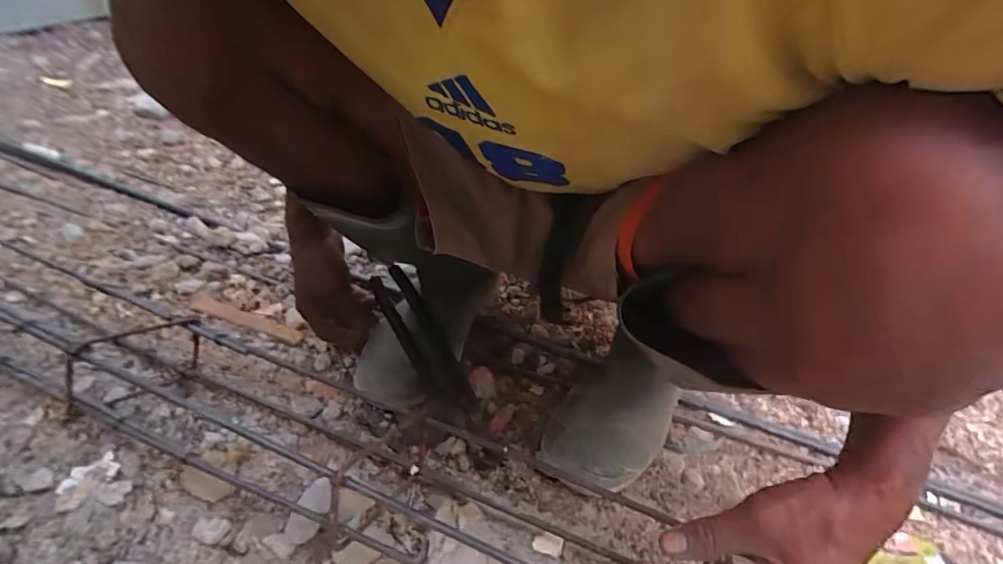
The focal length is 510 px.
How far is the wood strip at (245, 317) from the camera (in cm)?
62.5
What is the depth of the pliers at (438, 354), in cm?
55.2
